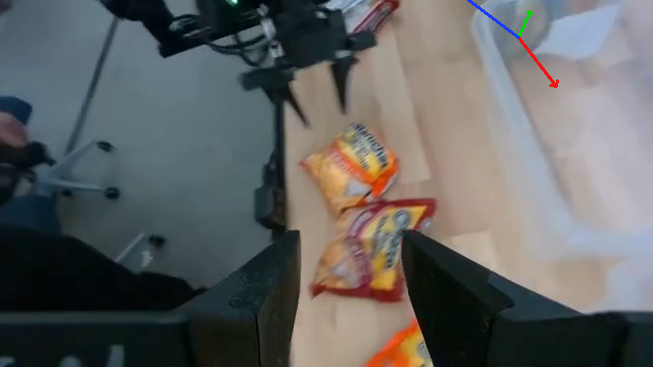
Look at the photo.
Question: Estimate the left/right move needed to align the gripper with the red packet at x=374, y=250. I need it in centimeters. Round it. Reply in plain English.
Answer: Around 4 cm right.

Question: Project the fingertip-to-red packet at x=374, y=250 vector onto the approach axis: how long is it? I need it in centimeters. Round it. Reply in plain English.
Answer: I'd say 21 cm.

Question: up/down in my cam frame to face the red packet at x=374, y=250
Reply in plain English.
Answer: Go down.

